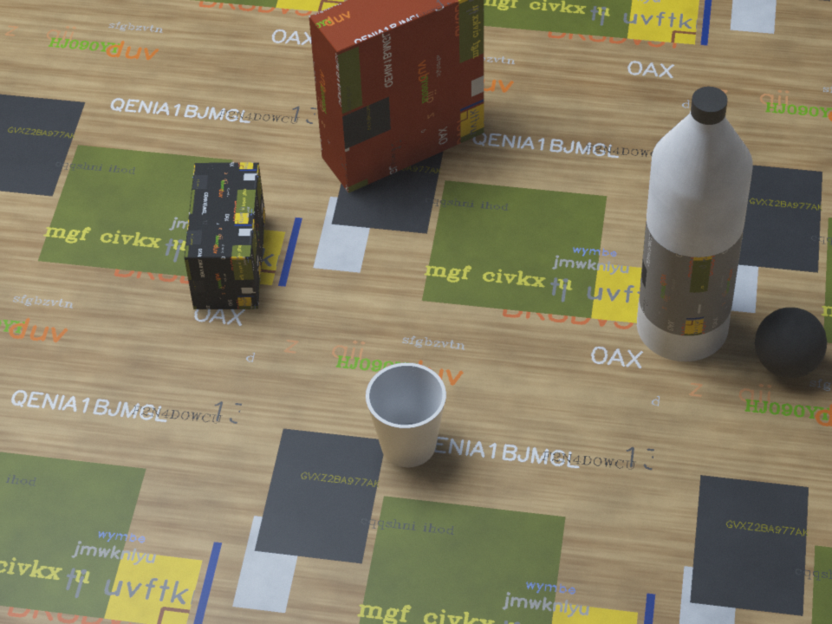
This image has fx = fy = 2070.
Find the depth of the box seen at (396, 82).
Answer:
2.03 m
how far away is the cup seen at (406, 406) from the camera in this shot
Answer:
1.91 m
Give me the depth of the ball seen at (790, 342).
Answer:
1.90 m
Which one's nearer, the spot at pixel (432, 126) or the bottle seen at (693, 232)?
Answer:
The bottle seen at (693, 232)
